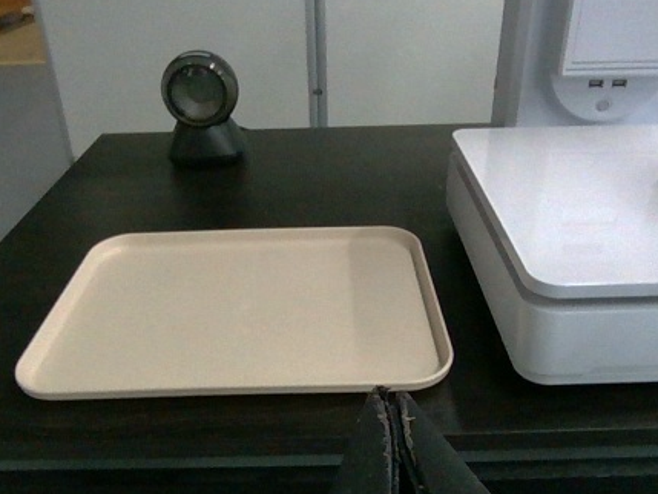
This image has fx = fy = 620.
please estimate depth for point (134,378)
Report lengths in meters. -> 0.432
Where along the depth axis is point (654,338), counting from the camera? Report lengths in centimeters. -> 37.1
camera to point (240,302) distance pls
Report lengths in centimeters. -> 51.1
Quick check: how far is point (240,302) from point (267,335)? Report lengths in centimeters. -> 5.2
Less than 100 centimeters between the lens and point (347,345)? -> yes
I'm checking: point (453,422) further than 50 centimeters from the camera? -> no
